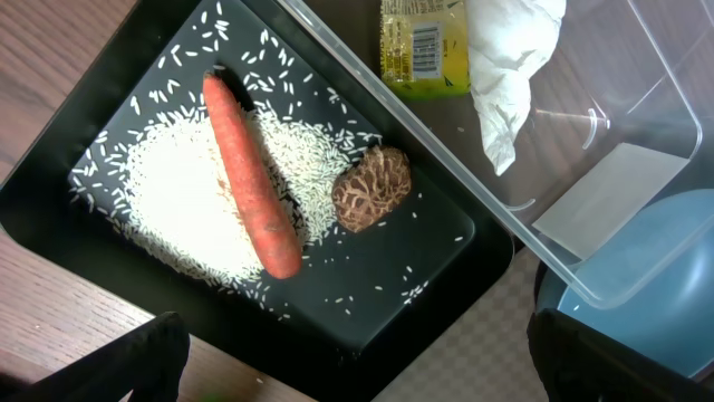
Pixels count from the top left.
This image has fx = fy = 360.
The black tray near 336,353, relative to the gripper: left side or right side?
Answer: left
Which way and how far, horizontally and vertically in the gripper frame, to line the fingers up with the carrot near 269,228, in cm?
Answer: left: 5.6 cm, down: 4.4 cm
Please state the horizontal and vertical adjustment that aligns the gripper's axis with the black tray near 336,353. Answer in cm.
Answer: left: 1.9 cm, down: 18.0 cm
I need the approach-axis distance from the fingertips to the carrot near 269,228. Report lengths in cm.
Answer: 12.7 cm
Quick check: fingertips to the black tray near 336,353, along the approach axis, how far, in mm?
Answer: 149 mm
